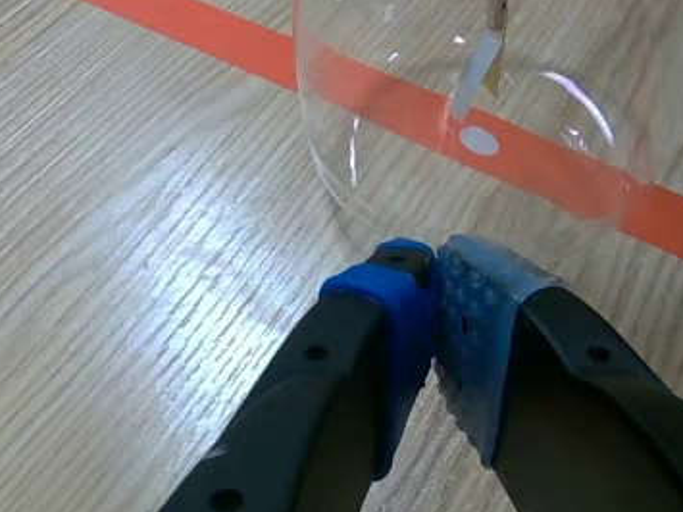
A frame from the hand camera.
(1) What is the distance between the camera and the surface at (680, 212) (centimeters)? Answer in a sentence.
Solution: Seen from the camera, the surface at (680, 212) lies at a depth of 19.6 centimeters.
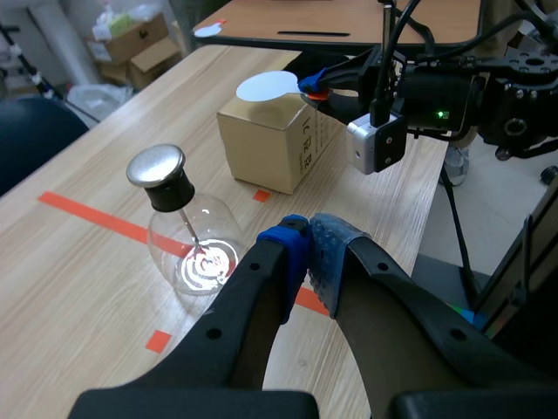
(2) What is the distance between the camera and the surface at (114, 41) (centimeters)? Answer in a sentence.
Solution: Seen from the camera, the surface at (114, 41) lies at a depth of 195.5 centimeters.
